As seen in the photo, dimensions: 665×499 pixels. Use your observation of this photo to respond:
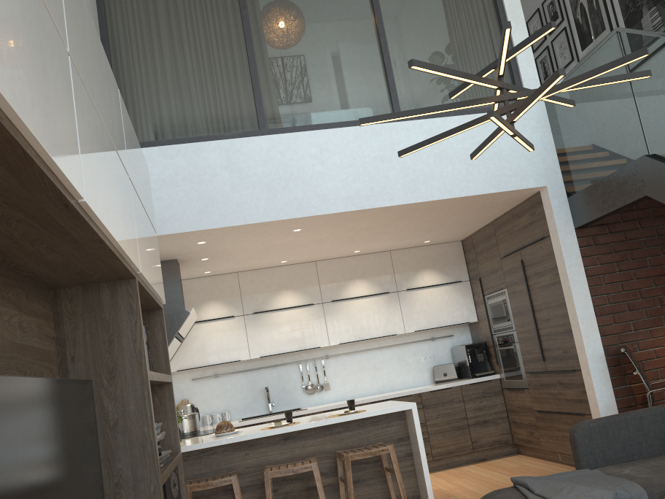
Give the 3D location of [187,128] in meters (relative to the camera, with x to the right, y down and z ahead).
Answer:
(-1.14, -0.95, 5.12)

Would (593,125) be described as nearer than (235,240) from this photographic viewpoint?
Yes

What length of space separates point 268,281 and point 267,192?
2.12 meters

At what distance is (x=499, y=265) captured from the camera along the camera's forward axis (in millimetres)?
6568

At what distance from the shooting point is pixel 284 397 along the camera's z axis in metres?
7.10

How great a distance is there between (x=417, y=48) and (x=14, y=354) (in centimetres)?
451

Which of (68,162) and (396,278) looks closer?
(68,162)

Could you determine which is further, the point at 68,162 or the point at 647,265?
the point at 647,265

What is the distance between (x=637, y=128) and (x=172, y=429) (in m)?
3.67

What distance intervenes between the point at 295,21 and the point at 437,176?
5.78 ft

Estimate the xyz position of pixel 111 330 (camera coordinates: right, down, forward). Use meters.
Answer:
(-0.83, 0.31, 2.45)

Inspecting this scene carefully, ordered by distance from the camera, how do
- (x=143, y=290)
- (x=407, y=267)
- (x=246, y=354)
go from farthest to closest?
1. (x=407, y=267)
2. (x=246, y=354)
3. (x=143, y=290)

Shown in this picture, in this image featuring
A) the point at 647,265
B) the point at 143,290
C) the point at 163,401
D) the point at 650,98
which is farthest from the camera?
the point at 647,265

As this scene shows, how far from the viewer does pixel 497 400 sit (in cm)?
686

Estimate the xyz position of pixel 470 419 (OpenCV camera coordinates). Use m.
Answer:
(1.46, 1.79, 6.77)

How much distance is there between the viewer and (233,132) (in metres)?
5.17

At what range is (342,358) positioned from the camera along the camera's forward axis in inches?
287

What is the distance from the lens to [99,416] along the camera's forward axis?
7.80 ft

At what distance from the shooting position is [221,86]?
5.24 metres

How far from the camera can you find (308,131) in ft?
17.1

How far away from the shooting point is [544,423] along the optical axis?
19.9ft

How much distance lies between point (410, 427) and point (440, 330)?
2.67 metres

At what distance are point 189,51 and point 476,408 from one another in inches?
178
